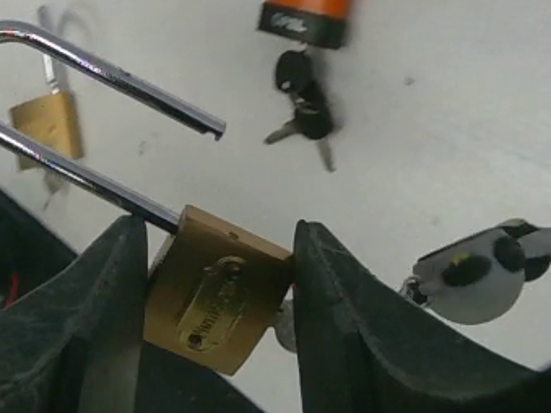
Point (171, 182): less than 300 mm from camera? no
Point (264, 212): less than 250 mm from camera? no
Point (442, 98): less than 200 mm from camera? no
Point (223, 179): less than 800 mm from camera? yes
